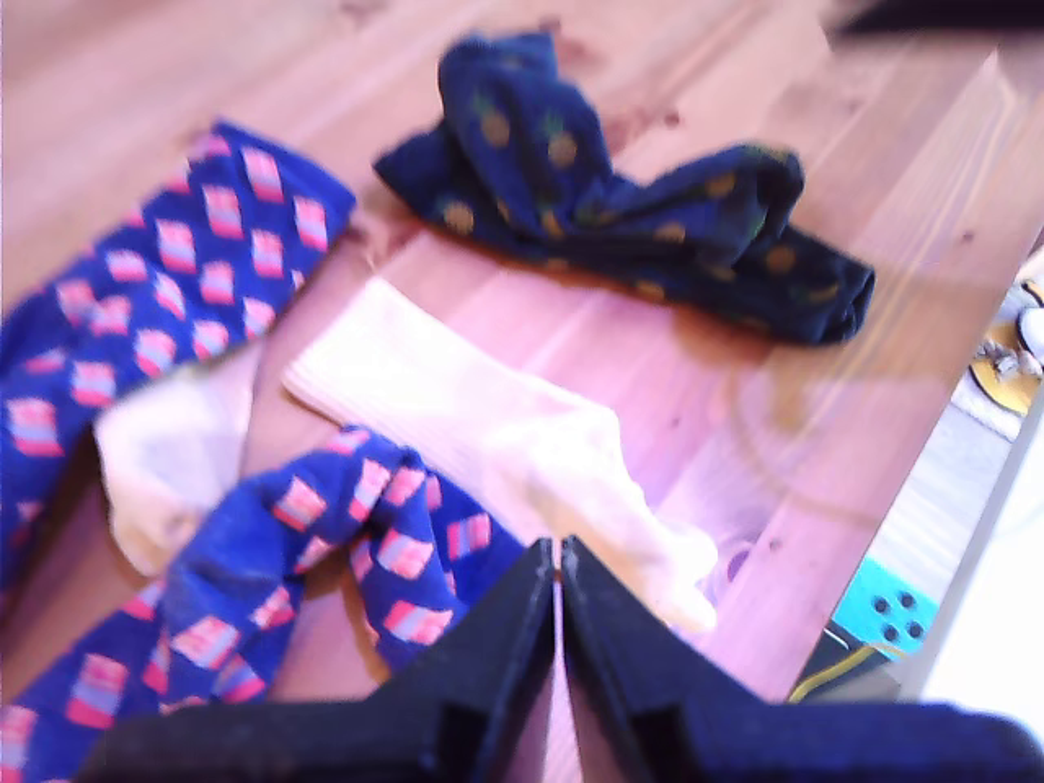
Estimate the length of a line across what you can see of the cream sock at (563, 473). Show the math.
Real size ≈ 21.0 cm
Opposite edges: (321, 335), (715, 560)
Size in the image = √((715 − 321)² + (560 − 335)²) = 454 px
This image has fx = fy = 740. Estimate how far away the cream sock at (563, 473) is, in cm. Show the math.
Distance from the camera = focal length × real size ÷ size in the image = 740 × 21.0 ÷ 454 = 34.2 cm
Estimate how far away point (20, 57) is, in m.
0.42
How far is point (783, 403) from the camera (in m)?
0.37
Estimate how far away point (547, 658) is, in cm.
11.5
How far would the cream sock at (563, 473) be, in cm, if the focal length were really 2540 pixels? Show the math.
Distance from the camera = focal length × real size ÷ size in the image = 2540 × 21.0 ÷ 454 = 117.5 cm
